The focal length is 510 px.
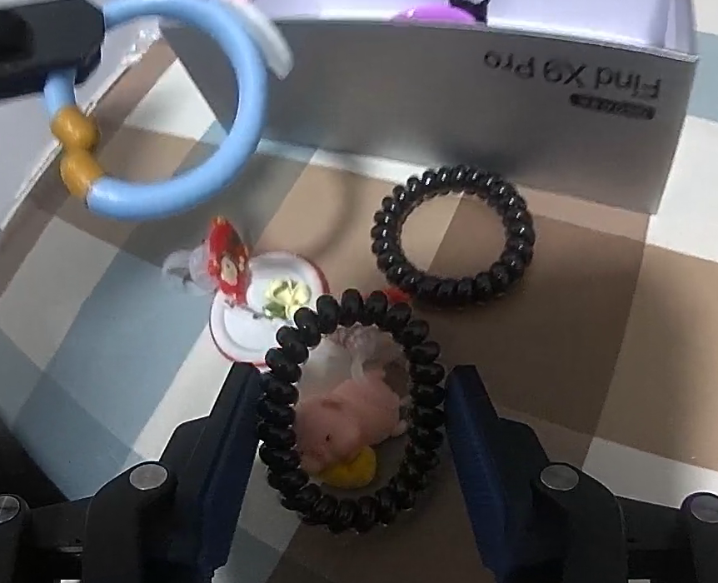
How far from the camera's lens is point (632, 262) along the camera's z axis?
0.457 feet

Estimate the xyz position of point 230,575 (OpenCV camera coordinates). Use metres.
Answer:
(-0.036, 0.082, 0.128)

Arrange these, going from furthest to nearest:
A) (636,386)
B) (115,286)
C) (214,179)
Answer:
(115,286), (636,386), (214,179)

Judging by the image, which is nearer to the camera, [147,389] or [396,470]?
[396,470]

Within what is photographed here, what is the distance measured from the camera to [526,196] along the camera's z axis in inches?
6.34

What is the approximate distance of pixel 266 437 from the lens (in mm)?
114

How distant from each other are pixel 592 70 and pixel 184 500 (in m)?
0.128

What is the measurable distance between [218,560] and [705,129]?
19.8cm

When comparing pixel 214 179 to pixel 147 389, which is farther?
pixel 147 389

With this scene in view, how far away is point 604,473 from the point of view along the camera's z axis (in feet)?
0.381

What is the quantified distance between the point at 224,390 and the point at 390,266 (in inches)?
2.78

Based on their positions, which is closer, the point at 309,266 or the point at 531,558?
the point at 531,558

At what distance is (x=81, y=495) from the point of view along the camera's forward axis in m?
0.152

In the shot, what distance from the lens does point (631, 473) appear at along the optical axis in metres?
0.114

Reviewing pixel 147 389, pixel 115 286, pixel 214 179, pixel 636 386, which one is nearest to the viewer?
pixel 214 179

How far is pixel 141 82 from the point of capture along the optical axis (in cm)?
26.4

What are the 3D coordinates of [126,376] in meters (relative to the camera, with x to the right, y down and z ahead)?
(-0.084, 0.032, 0.171)

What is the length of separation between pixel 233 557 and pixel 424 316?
9.1 cm

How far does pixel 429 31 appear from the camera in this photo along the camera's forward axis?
12.2 cm

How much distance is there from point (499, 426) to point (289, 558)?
0.242 ft

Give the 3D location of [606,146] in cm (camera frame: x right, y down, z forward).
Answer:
(7.1, -4.0, 12.9)

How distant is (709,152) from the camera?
14.7 centimetres

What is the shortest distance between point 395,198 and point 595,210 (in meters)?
0.066
